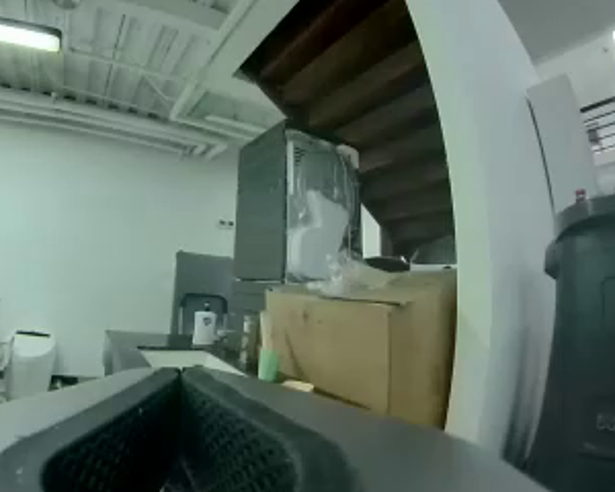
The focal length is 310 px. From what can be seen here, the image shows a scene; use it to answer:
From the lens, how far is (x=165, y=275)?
285.3 centimetres

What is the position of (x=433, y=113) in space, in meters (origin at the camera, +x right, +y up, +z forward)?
(0.832, 0.793, 1.953)

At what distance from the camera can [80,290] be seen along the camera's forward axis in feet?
7.46

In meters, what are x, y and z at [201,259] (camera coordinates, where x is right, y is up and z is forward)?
(-1.026, -0.145, 2.977)

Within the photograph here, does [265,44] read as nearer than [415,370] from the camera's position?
No

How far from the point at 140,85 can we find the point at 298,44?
1542 mm

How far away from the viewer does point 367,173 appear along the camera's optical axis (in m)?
2.54

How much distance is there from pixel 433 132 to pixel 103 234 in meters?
2.82

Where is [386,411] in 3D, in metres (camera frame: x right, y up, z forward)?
(0.203, -0.381, 0.737)

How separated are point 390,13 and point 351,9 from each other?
22.1 centimetres

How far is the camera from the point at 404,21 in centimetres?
153.2

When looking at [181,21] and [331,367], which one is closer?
[331,367]

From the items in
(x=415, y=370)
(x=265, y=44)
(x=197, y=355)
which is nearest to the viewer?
(x=415, y=370)

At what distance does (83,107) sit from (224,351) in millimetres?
2367

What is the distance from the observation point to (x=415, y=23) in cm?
95.8

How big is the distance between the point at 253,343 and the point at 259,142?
114.2 centimetres

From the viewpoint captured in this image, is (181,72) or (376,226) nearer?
(181,72)

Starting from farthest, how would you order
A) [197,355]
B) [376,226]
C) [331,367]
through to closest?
[376,226] → [197,355] → [331,367]

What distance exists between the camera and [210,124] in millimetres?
2635

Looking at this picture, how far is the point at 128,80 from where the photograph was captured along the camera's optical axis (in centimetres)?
222.0

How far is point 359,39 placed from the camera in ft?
5.62

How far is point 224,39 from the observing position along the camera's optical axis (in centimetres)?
168.6

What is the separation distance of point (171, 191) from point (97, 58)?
5.197 feet
